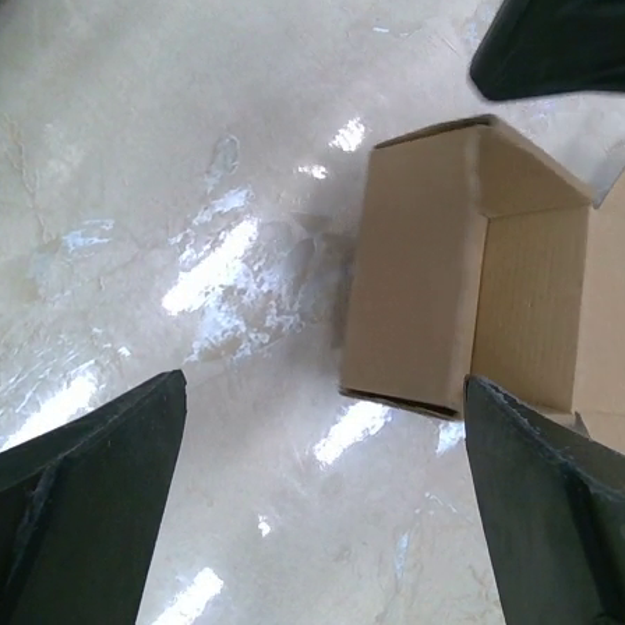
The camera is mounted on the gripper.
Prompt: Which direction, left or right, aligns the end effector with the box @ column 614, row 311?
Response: Right

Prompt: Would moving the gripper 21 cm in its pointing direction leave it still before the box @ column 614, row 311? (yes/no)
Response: No

